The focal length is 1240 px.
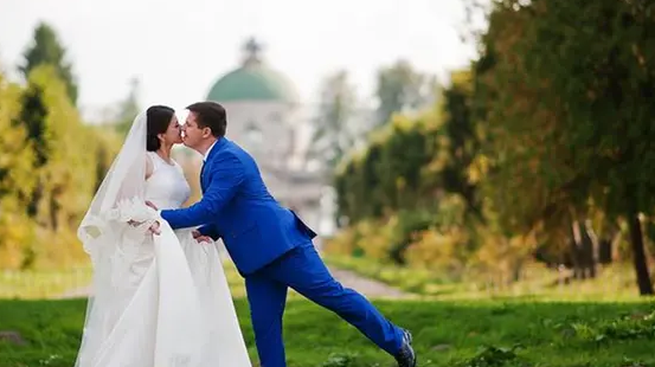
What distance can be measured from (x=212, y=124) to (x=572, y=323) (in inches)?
261

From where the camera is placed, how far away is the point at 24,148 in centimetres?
3606

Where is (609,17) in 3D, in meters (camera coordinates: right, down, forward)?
(4.88, -2.88, 21.60)

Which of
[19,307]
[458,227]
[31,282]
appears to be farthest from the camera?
[458,227]

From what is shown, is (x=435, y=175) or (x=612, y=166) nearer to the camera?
(x=612, y=166)

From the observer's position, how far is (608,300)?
17.9 metres

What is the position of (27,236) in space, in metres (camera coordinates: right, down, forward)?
(-8.74, 1.54, 35.72)

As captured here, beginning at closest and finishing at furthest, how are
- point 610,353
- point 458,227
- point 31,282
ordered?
point 610,353, point 31,282, point 458,227

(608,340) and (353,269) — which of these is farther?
(353,269)

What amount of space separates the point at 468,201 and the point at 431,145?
4281 millimetres

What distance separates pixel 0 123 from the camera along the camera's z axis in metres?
34.1

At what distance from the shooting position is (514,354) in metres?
13.3

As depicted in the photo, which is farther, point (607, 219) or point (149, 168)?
point (607, 219)

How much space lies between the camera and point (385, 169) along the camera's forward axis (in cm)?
5076

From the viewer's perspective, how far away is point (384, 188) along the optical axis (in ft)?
169

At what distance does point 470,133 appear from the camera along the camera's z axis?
38.3 metres

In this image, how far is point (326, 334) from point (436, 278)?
53.0 ft

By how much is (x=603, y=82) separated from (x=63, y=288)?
13446mm

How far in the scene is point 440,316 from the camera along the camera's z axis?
653 inches

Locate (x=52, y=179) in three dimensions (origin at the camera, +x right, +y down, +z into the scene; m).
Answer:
(-9.60, -0.14, 42.83)

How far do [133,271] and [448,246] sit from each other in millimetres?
28423

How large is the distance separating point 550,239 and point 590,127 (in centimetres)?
458

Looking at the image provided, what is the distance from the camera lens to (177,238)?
9130 millimetres
